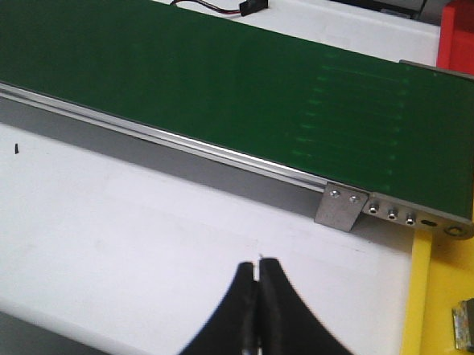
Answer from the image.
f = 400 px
Q: Determine if the end effector, advanced 8 cm along its pointing direction, would still be short of the yellow tray at (427, 314).
A: yep
Q: How far do I shift left or right to line up with the yellow tray at (427, 314)? Reply in plain English.
A: Should be 13.6 cm to the right.
